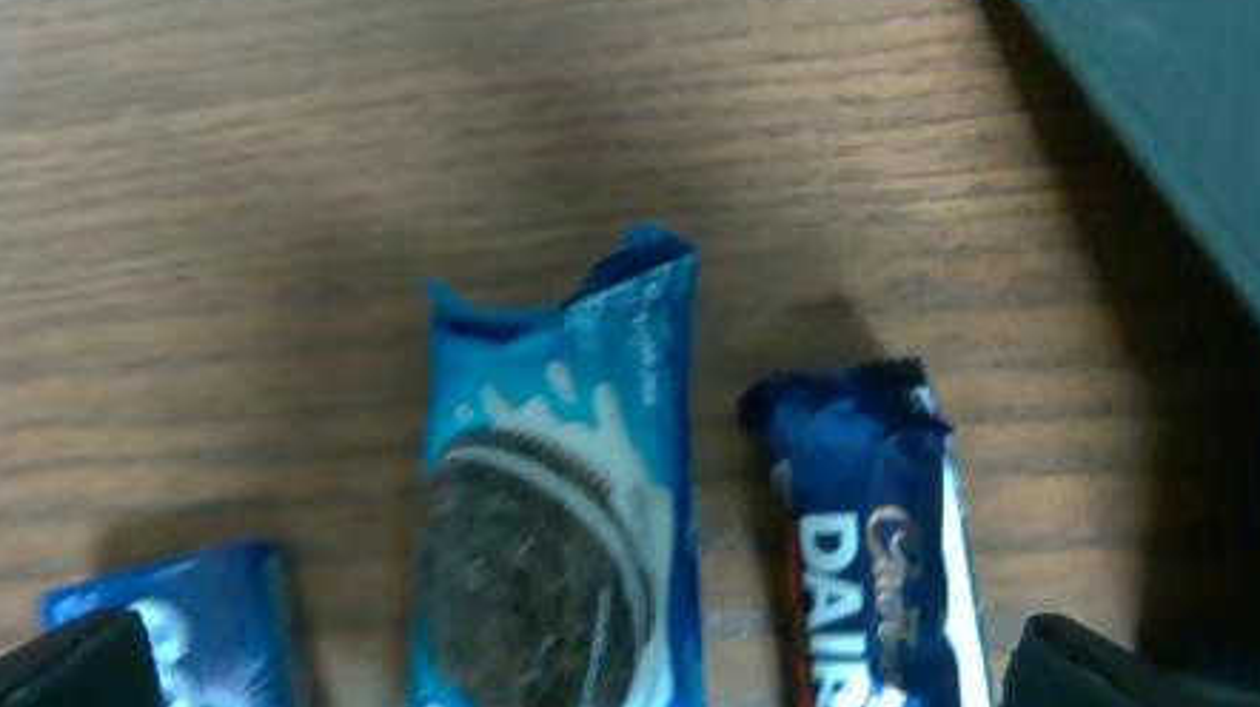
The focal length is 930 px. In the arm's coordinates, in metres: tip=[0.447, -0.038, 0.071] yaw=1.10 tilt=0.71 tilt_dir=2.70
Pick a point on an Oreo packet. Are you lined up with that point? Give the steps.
Oreo packet: at (551, 591)
Spot straight below the gripper: (570, 639)
Error right in the image ≈ -0.002 m
Error up in the image ≈ 0.007 m
Image right, in the arm's axes = (cos(yaw), sin(yaw)) = (cos(1.10), sin(1.10)) = (0.454, 0.891)
Image up, in the arm's axes = (-sin(yaw), cos(yaw)) = (-0.891, 0.454)
Move = error right × image right + error up × image up = -0.002 × (0.454, 0.891) + 0.007 × (-0.891, 0.454) = (-0.007, 0.001) m
New position = tip + move = (0.447, -0.038) + (-0.007, 0.001) = (0.440, -0.037) m
Distance to move = √((-0.007)² + 0.001²) = 0.007 m
Lined up (within 0.02 m)? 0.007 < 0.02, so yes
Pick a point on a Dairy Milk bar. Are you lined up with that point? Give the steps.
Dairy Milk bar: at (879, 620)
Spot straight below the gripper: (570, 639)
Error right in the image ≈ 0.048 m
Error up in the image ≈ 0.002 m
Image right, in the arm's axes = (cos(yaw), sin(yaw)) = (cos(1.10), sin(1.10)) = (0.454, 0.891)
Image up, in the arm's axes = (-sin(yaw), cos(yaw)) = (-0.891, 0.454)
Move = error right × image right + error up × image up = 0.048 × (0.454, 0.891) + 0.002 × (-0.891, 0.454) = (0.020, 0.044) m
New position = tip + move = (0.447, -0.038) + (0.020, 0.044) = (0.467, 0.006) m
Distance to move = √(0.020² + 0.044²) = 0.048 m
Lined up (within 0.02 m)? 0.048 ≥ 0.02, so no
